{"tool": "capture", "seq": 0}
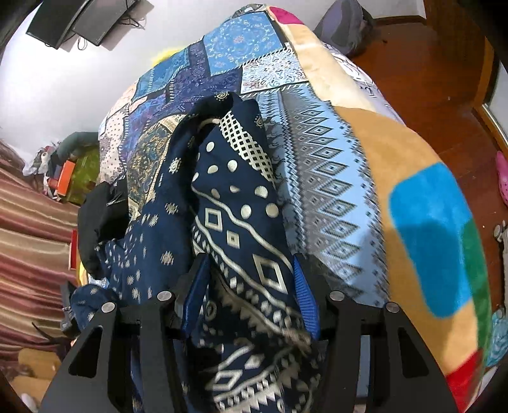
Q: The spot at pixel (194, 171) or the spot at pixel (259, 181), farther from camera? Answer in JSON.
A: {"value": "spot at pixel (194, 171)"}
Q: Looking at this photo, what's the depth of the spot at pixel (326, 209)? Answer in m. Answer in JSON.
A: {"value_m": 0.124}
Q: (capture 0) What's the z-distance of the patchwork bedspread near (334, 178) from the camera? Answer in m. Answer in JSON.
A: {"value_m": 0.127}
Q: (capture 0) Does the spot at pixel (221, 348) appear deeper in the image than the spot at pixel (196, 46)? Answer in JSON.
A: {"value": false}
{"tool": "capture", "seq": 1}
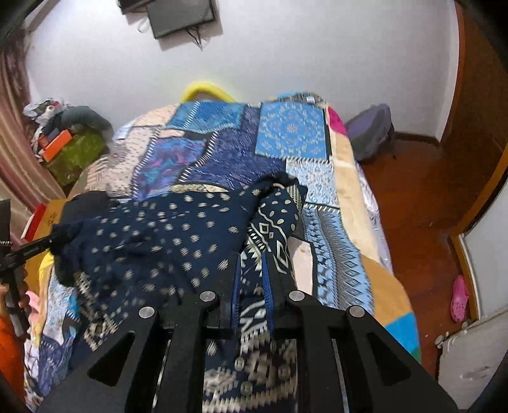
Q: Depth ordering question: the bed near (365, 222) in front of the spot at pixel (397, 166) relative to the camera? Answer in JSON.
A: {"value": true}
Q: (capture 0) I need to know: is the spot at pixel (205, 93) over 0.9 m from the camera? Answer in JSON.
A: {"value": false}
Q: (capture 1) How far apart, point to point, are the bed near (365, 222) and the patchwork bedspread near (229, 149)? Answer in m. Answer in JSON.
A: {"value_m": 0.375}
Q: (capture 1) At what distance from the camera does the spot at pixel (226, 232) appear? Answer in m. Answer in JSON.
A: {"value_m": 0.237}
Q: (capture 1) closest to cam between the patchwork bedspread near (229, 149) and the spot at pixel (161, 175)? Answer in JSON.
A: {"value": "spot at pixel (161, 175)"}
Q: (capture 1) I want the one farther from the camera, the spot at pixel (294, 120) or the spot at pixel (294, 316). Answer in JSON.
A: {"value": "spot at pixel (294, 120)"}
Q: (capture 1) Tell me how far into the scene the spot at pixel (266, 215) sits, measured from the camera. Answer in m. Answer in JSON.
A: {"value_m": 0.241}
